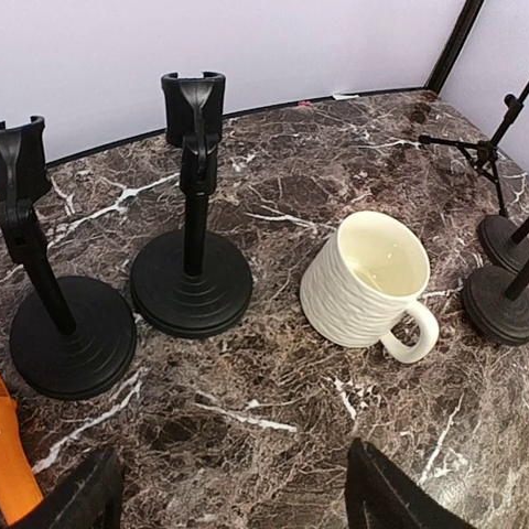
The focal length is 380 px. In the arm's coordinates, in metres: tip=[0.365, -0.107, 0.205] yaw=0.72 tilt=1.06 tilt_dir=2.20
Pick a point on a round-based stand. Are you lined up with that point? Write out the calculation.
Round-based stand: pixel (76, 366)
Going straight down, the gripper lands at: (195, 491)
Gap right in the picture ≈ -0.096 m
Gap up in the picture ≈ 0.088 m
Picture right, in the arm's axes = (cos(yaw), sin(yaw)) = (cos(0.72), sin(0.72)) = (0.752, 0.659)
Picture up, in the arm's axes = (-sin(yaw), cos(yaw)) = (-0.659, 0.752)
Move = gap right * picture right + gap up * picture up = -0.096 * (0.752, 0.659) + 0.088 * (-0.659, 0.752) = (-0.130, 0.003) m
Target = tip + move = (0.365, -0.107) + (-0.130, 0.003) = (0.235, -0.104) m
Length of the move = sqrt((-0.130)^2 + 0.003^2) = 0.130 m
Lined up (within 0.02 m)? 0.130 >= 0.02, so no
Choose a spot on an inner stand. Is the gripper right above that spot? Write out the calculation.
Inner stand: pixel (192, 276)
Going straight down, the gripper lands at: (195, 491)
Gap right in the picture ≈ -0.009 m
Gap up in the picture ≈ 0.178 m
Picture right, in the arm's axes = (cos(yaw), sin(yaw)) = (cos(0.72), sin(0.72)) = (0.752, 0.659)
Picture up, in the arm's axes = (-sin(yaw), cos(yaw)) = (-0.659, 0.752)
Move = gap right * picture right + gap up * picture up = -0.009 * (0.752, 0.659) + 0.178 * (-0.659, 0.752) = (-0.124, 0.128) m
Target = tip + move = (0.365, -0.107) + (-0.124, 0.128) = (0.241, 0.021) m
Length of the move = sqrt((-0.124)^2 + 0.128^2) = 0.178 m
Lined up (within 0.02 m)? 0.178 >= 0.02, so no
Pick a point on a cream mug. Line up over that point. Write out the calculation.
Cream mug: pixel (375, 274)
Going straight down, the gripper lands at: (195, 491)
Gap right in the picture ≈ 0.168 m
Gap up in the picture ≈ 0.189 m
Picture right, in the arm's axes = (cos(yaw), sin(yaw)) = (cos(0.72), sin(0.72)) = (0.752, 0.659)
Picture up, in the arm's axes = (-sin(yaw), cos(yaw)) = (-0.659, 0.752)
Move = gap right * picture right + gap up * picture up = 0.168 * (0.752, 0.659) + 0.189 * (-0.659, 0.752) = (0.002, 0.253) m
Target = tip + move = (0.365, -0.107) + (0.002, 0.253) = (0.367, 0.146) m
Length of the move = sqrt(0.002^2 + 0.253^2) = 0.253 m
Lined up already (within 0.02 m)? 0.253 >= 0.02, so no
